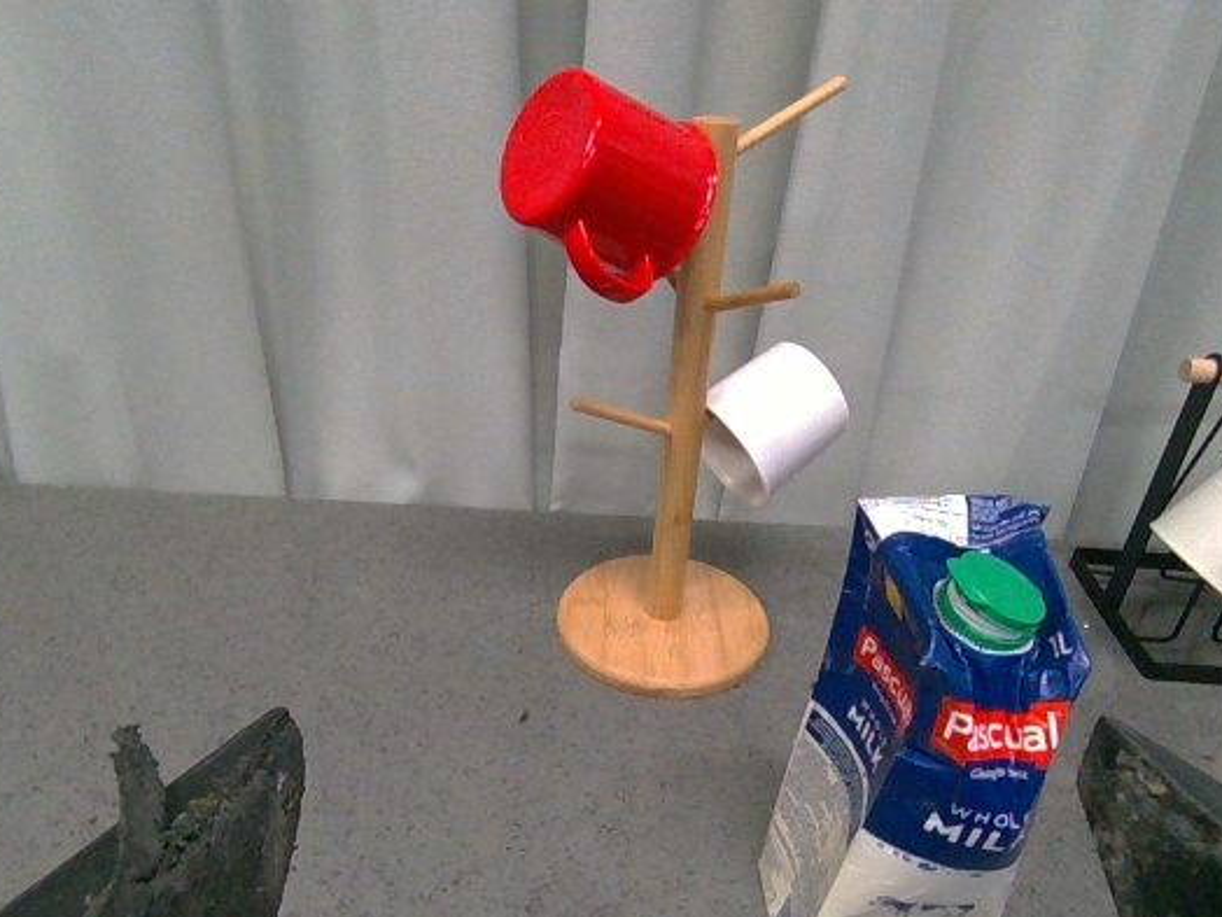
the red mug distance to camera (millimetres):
376
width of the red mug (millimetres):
93
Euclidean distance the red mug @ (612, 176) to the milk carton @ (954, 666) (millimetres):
236
